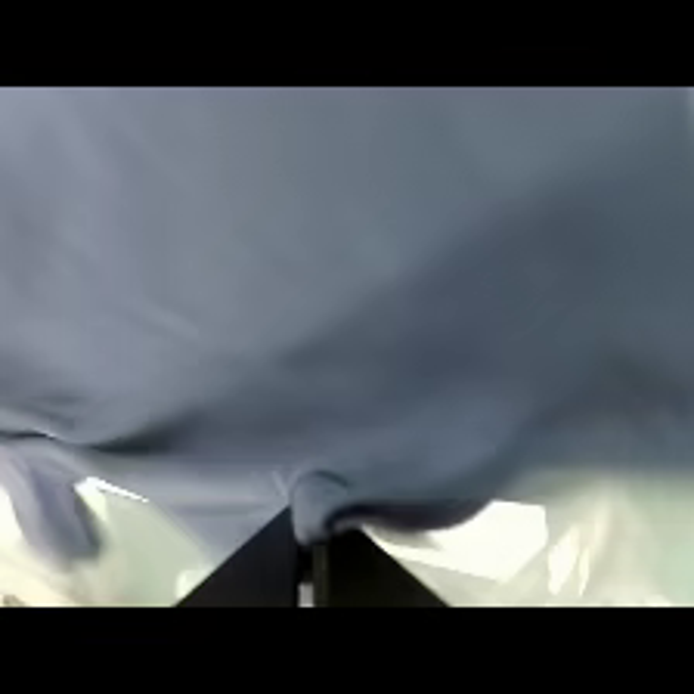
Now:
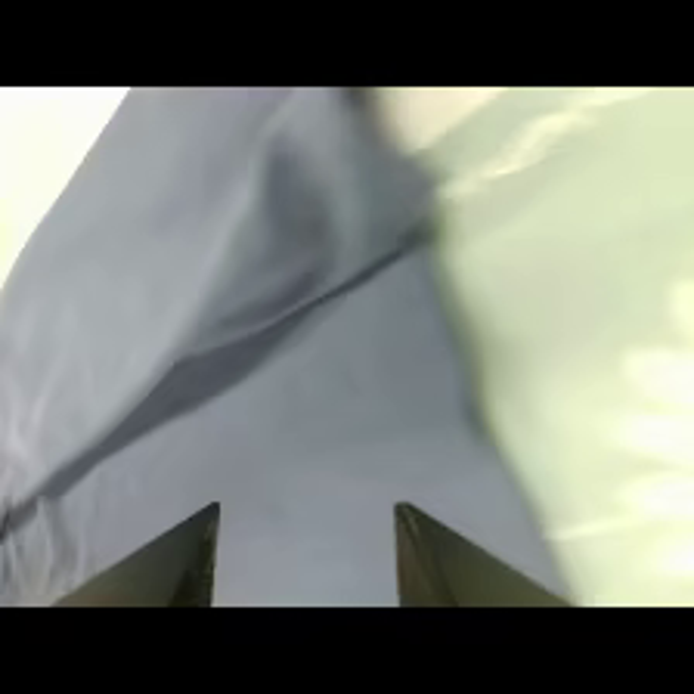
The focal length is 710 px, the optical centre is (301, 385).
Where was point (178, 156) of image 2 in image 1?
out of view
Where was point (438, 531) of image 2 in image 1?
on the gripper
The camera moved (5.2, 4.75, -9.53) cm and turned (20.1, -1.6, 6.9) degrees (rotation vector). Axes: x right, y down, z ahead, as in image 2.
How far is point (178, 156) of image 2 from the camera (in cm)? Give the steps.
In image 1: out of view, so can't triangulate
Estimated depth ≈ 32.1 cm
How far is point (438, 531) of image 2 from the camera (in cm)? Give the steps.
In image 1: it moves with the camera, so can't triangulate
Estimated depth ≈ 17.3 cm
